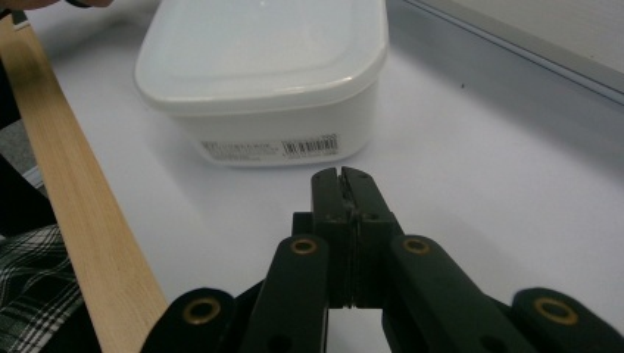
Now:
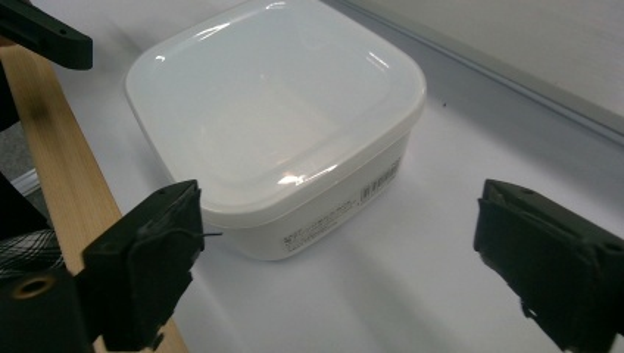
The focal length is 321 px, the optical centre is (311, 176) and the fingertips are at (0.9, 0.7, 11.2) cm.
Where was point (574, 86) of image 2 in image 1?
[614, 59]
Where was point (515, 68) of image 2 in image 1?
[546, 42]
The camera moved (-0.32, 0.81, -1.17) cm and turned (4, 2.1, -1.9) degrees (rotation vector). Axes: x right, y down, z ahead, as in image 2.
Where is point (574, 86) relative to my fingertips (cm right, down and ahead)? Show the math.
In image 1: (614, 59)
Lens distortion: small, but the shift is too small to rely on once the turn is undone
Depth by eye: about 18.5 cm
Right of the camera: about 15.3 cm
Down from the camera: about -5.3 cm
Offset = (right, down, depth) - fingertips = (15.3, -5.3, 18.5) - (0.9, 0.7, 11.2) = (14.4, -6.0, 7.3) cm
Would closing now pinch that exact spot? no
